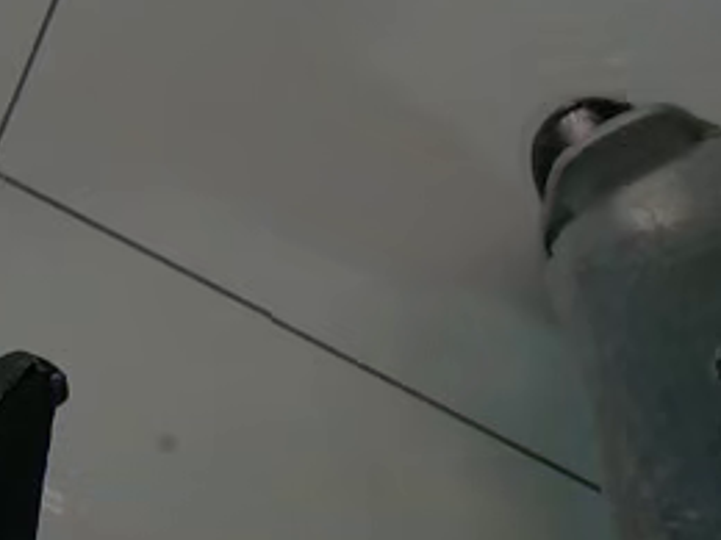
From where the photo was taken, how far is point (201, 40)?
596 mm

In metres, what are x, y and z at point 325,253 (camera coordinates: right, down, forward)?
(-0.019, -0.009, 0.616)

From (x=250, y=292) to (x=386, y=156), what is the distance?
106 mm

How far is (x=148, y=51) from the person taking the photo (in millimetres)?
599

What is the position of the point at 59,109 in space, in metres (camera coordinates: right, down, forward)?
(-0.165, -0.088, 0.607)

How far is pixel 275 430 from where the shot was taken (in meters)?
0.64

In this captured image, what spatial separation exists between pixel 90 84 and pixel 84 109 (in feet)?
0.05

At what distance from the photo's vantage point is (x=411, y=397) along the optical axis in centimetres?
63.2

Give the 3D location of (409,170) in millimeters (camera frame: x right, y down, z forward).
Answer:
(25, -53, 603)

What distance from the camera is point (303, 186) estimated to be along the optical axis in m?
0.61

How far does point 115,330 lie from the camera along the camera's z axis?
0.63m

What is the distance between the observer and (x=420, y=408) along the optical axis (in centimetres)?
63.3

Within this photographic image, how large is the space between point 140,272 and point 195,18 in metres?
0.14

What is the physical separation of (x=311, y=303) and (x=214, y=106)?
119 millimetres

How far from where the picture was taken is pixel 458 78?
0.59 meters

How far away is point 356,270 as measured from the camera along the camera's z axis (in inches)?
24.29

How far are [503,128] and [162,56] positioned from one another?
0.18 meters
